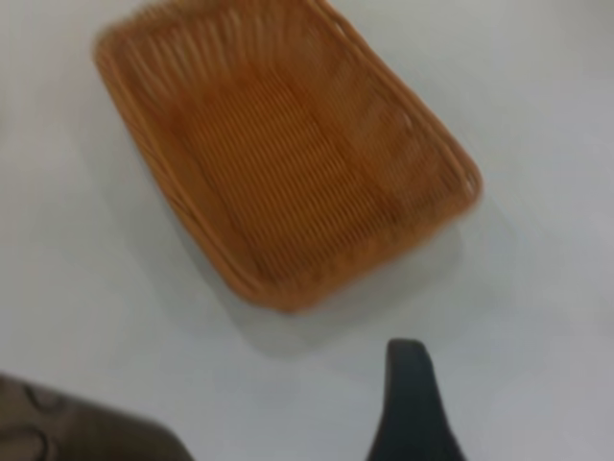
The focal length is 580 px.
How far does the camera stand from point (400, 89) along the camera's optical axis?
1.531 feet

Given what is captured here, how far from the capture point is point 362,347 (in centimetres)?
44.9

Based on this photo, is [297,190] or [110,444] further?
[297,190]

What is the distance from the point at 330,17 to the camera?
0.502 m

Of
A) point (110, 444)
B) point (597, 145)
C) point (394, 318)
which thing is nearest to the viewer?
point (110, 444)

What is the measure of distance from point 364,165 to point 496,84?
17.5 centimetres

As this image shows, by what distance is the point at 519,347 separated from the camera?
0.450m

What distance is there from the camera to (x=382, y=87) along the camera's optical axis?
1.563 feet

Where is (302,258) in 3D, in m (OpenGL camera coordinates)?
(0.000, -0.020, -0.476)

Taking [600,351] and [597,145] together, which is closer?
[600,351]

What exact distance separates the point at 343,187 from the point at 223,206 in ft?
0.349

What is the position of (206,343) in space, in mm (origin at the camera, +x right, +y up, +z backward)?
(-73, -83, -449)

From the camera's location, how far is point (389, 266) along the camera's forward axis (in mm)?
482

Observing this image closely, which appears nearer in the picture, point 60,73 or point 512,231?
point 512,231

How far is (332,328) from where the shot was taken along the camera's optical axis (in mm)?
456

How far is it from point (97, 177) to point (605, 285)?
0.440 m

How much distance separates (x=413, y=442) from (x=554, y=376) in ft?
1.309

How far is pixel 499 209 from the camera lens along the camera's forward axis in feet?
1.672

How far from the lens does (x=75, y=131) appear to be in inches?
21.51

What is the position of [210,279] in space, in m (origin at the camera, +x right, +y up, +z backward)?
(-0.075, -0.036, -0.475)

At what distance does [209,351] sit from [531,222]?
11.47 inches

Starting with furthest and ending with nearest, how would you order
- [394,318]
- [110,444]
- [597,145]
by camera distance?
[597,145] → [394,318] → [110,444]

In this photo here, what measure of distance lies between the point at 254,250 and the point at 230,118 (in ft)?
0.451
